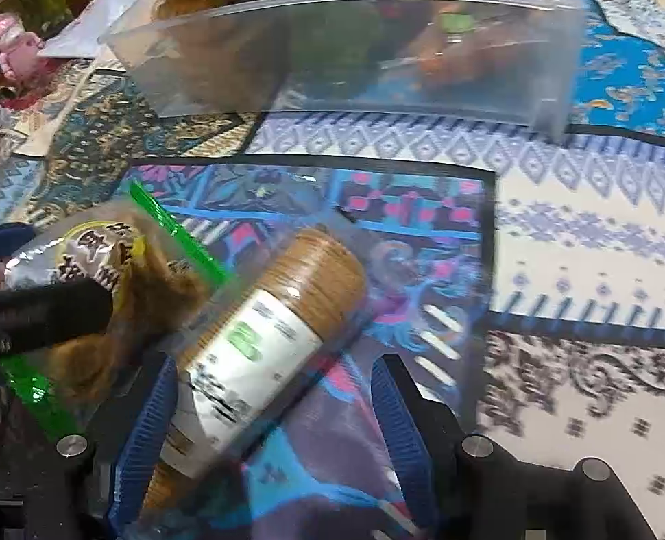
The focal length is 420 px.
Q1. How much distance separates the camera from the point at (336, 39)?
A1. around 17.3 centimeters

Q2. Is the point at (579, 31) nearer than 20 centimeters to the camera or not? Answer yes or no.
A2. yes

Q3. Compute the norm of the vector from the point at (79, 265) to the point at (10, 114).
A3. around 76.8 centimeters

